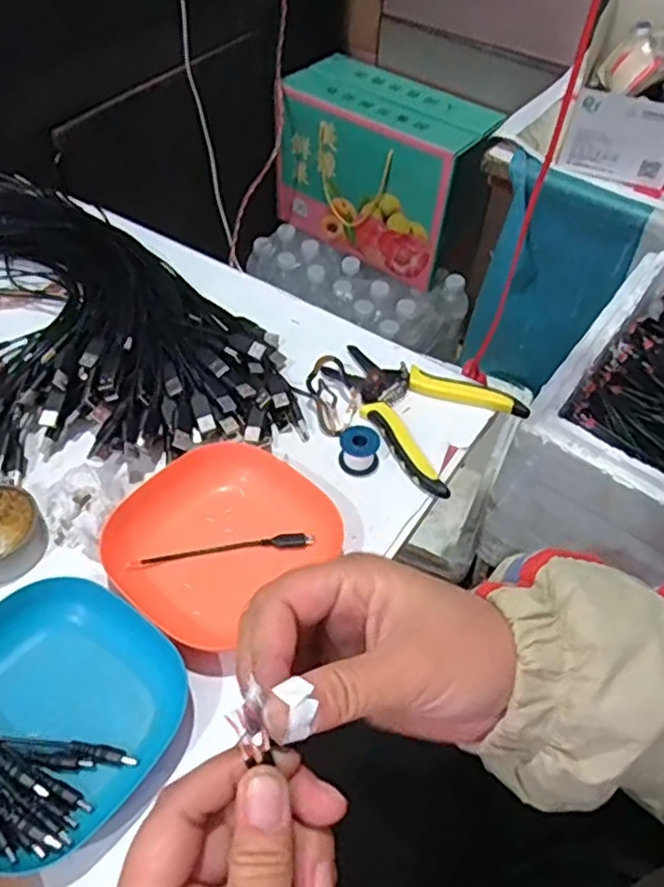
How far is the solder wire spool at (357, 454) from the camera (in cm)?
51.2
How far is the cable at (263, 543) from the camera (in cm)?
46.4
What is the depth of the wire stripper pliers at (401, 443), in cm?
55.1
